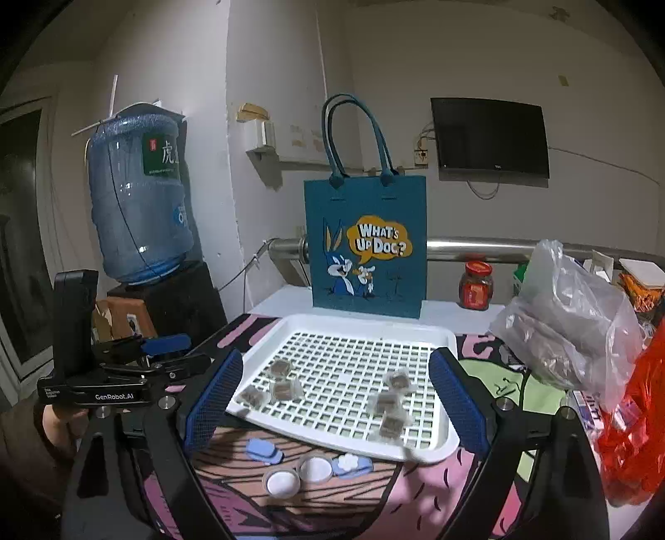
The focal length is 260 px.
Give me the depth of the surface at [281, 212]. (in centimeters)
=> 76.2 cm
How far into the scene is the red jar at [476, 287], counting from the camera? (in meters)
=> 0.494 m
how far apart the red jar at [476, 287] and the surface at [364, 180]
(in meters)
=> 0.331 m
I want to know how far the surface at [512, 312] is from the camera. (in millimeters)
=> 368 mm
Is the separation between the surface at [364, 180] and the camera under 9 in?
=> no
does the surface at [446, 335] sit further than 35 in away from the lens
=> no
